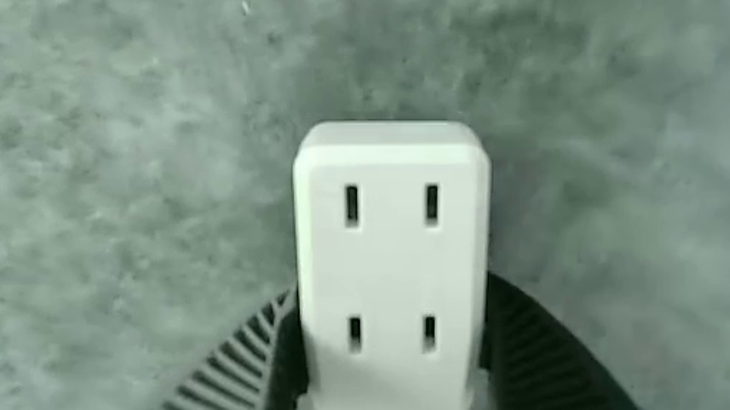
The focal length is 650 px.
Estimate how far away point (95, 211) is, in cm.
12.0
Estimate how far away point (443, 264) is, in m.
0.099
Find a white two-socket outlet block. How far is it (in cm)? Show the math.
Location: (390, 195)
Opposite edges: (299, 280), (485, 280)
Span in the image = 485 - 299 = 186 px
Physical span ≈ 2.9 cm
Distance = focal length * physical span / span in the image = 650 * 2.9 / 186 = 10.1 cm
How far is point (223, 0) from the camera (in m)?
0.113
